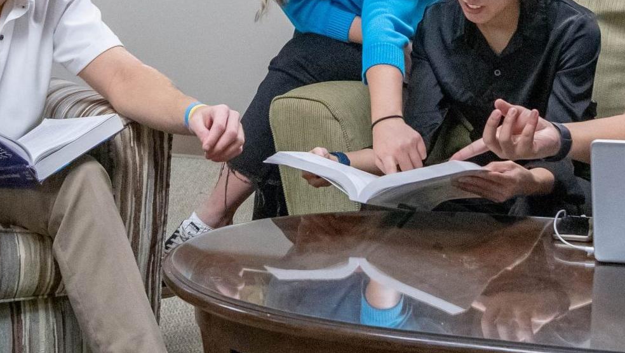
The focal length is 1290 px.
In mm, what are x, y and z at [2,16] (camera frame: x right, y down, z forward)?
(-546, -283, 2280)

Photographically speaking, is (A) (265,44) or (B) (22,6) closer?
(B) (22,6)

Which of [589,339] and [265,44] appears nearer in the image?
[589,339]

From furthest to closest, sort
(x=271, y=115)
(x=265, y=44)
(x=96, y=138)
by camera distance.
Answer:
(x=265, y=44) > (x=271, y=115) > (x=96, y=138)

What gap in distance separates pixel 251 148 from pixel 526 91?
67 cm

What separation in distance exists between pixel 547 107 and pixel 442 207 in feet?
0.93

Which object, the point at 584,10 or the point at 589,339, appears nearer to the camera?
the point at 589,339

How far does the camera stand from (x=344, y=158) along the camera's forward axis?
2.20 m

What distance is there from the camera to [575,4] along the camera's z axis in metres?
2.42

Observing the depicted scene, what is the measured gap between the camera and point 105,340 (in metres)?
2.08

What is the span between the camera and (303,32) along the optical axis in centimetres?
286

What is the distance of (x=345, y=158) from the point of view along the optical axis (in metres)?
2.21

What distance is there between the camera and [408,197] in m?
1.92

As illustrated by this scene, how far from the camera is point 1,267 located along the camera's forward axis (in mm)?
2125

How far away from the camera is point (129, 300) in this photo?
6.86 feet

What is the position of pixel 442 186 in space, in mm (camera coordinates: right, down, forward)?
(192, 15, 1905)

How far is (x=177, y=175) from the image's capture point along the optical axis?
15.1ft

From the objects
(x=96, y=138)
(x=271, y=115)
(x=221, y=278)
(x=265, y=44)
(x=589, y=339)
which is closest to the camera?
(x=589, y=339)

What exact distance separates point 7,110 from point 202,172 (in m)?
2.35

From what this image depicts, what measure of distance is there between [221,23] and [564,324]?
138 inches

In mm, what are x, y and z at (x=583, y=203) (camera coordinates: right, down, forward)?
(467, 47, 2215)

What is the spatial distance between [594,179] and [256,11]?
318cm

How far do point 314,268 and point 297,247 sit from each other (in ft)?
0.43
